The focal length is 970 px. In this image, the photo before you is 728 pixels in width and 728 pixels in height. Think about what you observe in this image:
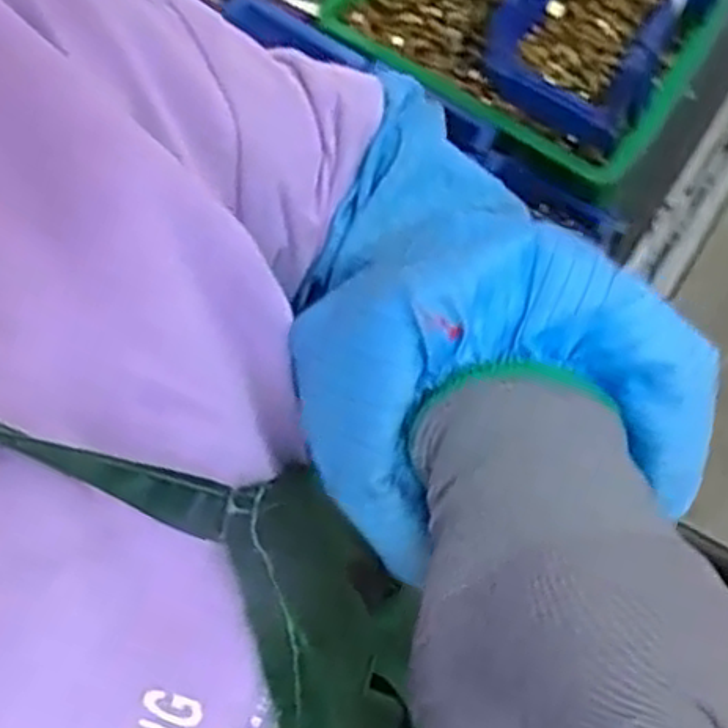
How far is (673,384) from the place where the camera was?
0.844 feet

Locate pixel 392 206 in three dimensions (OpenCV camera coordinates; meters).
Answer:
(0.011, -0.048, 0.329)

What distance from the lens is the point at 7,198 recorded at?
23.6 cm

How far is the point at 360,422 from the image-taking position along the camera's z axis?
261 mm

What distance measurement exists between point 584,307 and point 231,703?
0.141 metres

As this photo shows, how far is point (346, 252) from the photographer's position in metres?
0.318

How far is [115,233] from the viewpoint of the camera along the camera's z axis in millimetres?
253

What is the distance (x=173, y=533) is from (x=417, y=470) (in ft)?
0.212

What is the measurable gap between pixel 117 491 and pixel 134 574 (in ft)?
0.071

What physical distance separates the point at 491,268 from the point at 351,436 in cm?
5.8

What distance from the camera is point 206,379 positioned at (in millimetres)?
270

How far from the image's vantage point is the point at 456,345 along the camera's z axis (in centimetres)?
25.6

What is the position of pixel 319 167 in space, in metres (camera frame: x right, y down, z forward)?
(-0.011, -0.060, 0.338)

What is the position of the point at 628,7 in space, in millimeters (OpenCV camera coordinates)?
(183, -237, 692)

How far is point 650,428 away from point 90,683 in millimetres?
159

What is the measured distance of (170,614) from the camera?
25.2 centimetres

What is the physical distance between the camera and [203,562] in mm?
261

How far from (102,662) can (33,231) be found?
3.89 inches
